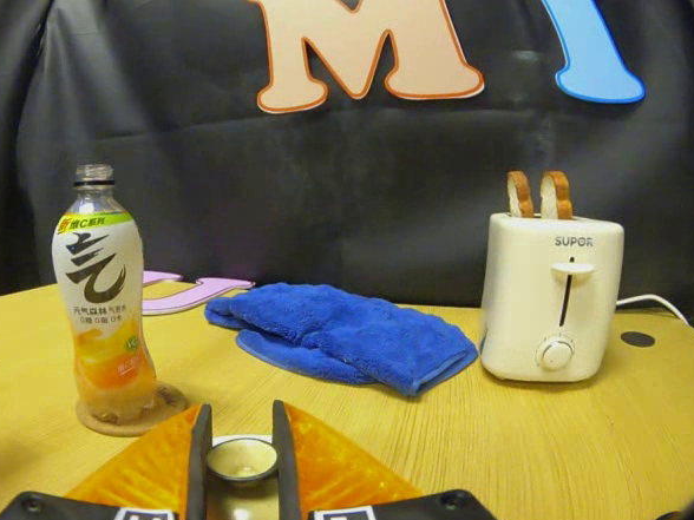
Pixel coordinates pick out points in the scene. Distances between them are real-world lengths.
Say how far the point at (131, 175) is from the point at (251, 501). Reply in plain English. Straight line: 0.908m.
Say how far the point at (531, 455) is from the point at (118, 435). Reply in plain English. Straight line: 0.319m.
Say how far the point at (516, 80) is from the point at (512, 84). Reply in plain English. Straight line: 0.010m.
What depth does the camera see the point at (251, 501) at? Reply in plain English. 0.086m.
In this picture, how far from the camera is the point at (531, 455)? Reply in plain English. About 0.234m from the camera.
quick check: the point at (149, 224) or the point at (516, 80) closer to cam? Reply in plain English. Closer: the point at (516, 80)
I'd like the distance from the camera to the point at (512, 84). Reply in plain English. It's 0.518m away.
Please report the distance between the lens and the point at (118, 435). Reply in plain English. Roughly 0.221m from the viewpoint.
